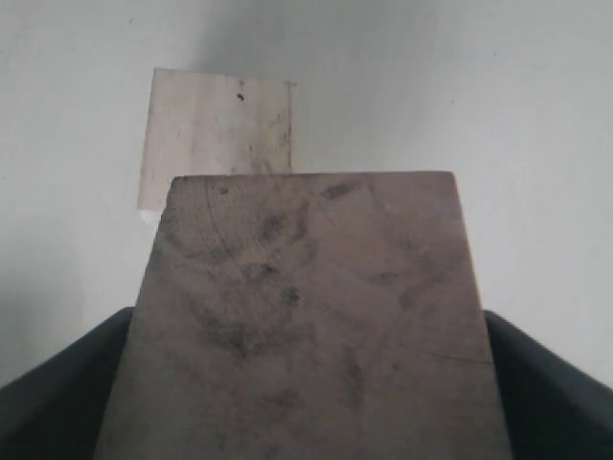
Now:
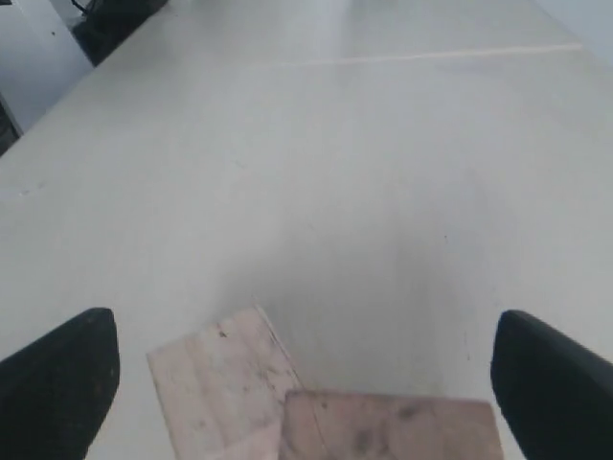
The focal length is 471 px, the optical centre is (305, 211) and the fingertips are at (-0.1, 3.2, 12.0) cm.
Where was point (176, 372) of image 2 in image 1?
[176, 109]
